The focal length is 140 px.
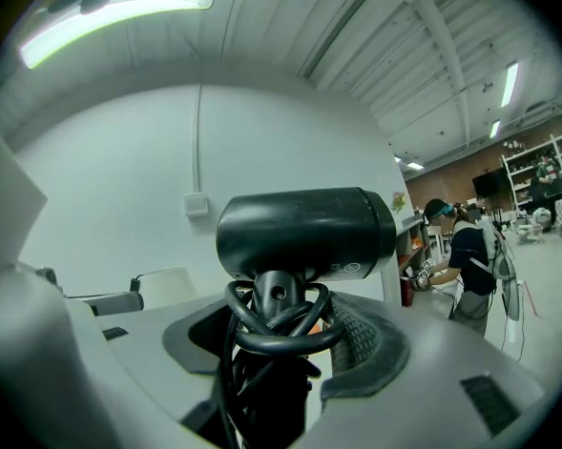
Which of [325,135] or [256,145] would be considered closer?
[256,145]

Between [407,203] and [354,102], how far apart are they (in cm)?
137.0

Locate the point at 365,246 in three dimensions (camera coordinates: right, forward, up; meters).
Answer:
(0.059, 0.090, -0.015)

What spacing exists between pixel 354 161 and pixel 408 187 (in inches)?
230.67

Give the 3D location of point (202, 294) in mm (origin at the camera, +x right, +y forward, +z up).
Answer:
(-298, 482, -264)

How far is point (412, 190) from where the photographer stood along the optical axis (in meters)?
4.371

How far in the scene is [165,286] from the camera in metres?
0.308

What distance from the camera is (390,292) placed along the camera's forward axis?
796mm

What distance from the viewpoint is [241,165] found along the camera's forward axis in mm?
643

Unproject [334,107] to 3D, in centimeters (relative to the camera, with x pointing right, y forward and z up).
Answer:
(49.9, 108.6, 111.4)

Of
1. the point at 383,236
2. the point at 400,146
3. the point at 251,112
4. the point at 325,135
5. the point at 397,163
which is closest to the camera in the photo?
the point at 383,236

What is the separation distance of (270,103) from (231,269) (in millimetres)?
1093

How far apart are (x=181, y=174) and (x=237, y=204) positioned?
61.1 cm

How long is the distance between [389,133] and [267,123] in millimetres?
2847

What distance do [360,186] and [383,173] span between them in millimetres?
484

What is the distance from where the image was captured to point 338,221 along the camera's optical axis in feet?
0.305

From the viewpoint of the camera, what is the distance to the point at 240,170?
0.637 metres

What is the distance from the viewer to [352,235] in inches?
3.59

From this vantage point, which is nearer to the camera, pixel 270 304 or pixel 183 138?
pixel 270 304

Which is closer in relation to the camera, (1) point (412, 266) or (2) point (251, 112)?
(2) point (251, 112)

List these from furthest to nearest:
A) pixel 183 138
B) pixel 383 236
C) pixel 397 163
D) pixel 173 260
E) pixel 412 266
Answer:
pixel 397 163 → pixel 412 266 → pixel 183 138 → pixel 173 260 → pixel 383 236

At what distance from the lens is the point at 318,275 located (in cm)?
10.3

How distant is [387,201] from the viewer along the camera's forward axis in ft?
3.516
